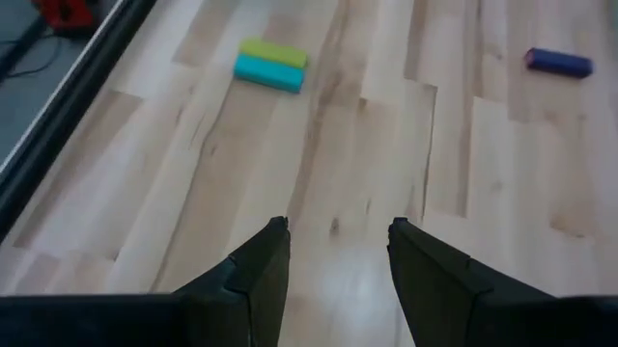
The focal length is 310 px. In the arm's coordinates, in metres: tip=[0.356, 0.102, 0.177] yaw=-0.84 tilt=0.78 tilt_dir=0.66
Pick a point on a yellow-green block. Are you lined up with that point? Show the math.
Yellow-green block: at (284, 54)
Spot straight below the gripper: (309, 284)
Gap right in the picture ≈ -0.031 m
Gap up in the picture ≈ 0.244 m
Picture right, in the arm's axes = (cos(yaw), sin(yaw)) = (cos(-0.84), sin(-0.84)) = (0.667, -0.745)
Picture up, in the arm's axes = (-sin(yaw), cos(yaw)) = (0.745, 0.667)
Move = gap right × picture right + gap up × picture up = -0.031 × (0.667, -0.745) + 0.244 × (0.745, 0.667) = (0.161, 0.186) m
Target = tip + move = (0.356, 0.102) + (0.161, 0.186) = (0.517, 0.288) m
Length of the move = √(0.161² + 0.186²) = 0.246 m
Lined up (within 0.02 m)? 0.246 ≥ 0.02, so no
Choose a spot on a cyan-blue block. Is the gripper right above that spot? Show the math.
Cyan-blue block: at (271, 73)
Spot straight below the gripper: (309, 284)
Gap right in the picture ≈ -0.044 m
Gap up in the picture ≈ 0.216 m
Picture right, in the arm's axes = (cos(yaw), sin(yaw)) = (cos(-0.84), sin(-0.84)) = (0.667, -0.745)
Picture up, in the arm's axes = (-sin(yaw), cos(yaw)) = (0.745, 0.667)
Move = gap right × picture right + gap up × picture up = -0.044 × (0.667, -0.745) + 0.216 × (0.745, 0.667) = (0.132, 0.177) m
Target = tip + move = (0.356, 0.102) + (0.132, 0.177) = (0.488, 0.279) m
Length of the move = √(0.132² + 0.177²) = 0.221 m
Lined up (within 0.02 m)? 0.221 ≥ 0.02, so no
